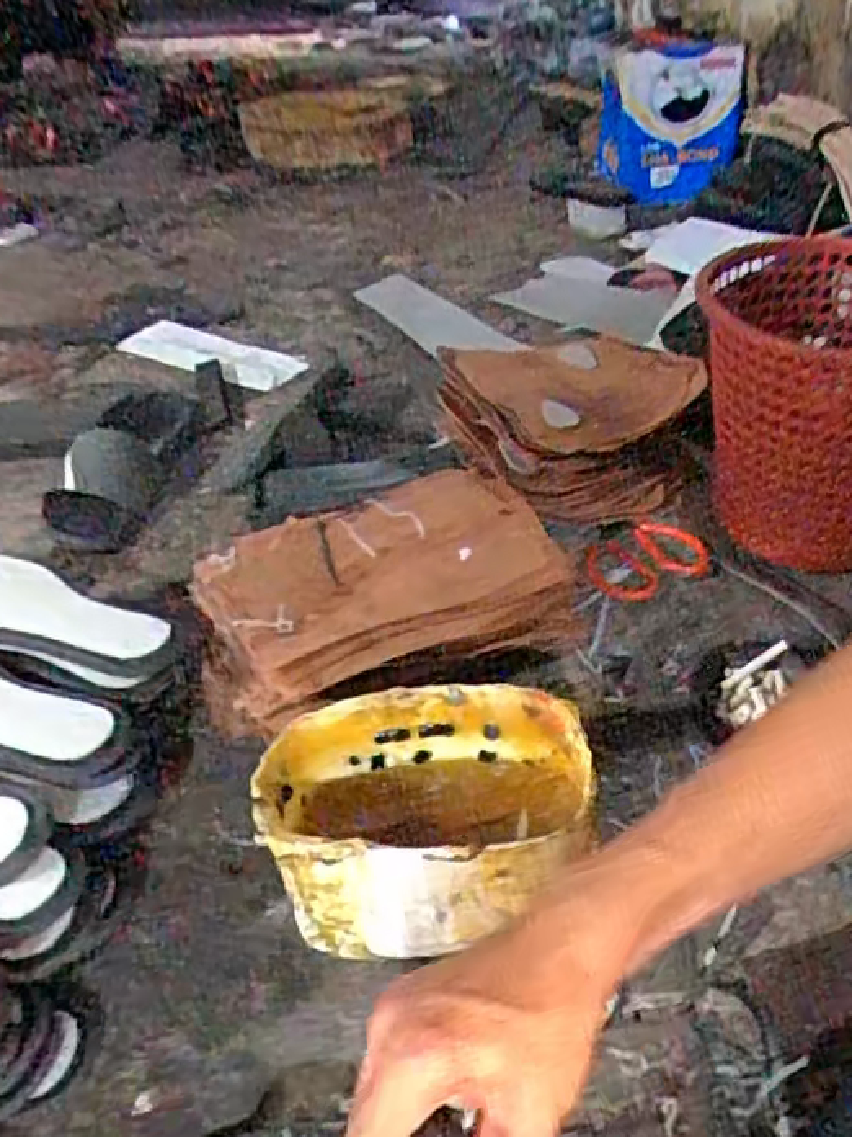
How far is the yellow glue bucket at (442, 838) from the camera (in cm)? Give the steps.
Edges: (251, 817), (593, 817)
Actual size ~ 22.0 cm
Apparent size = 593 - 251 = 342 px
Focal length ~ 910 px
Depth = focal length * actual size / apparent size = 910 * 22.0 / 342 = 58.5 cm
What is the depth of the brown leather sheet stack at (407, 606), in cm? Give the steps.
Edges: (205, 677), (572, 561)
Actual size ~ 32.8 cm
Apparent size = sqrt((572 - 205)**2 + (677 - 561)**2) = 385 px
Depth = focal length * actual size / apparent size = 910 * 32.8 / 385 = 77.5 cm
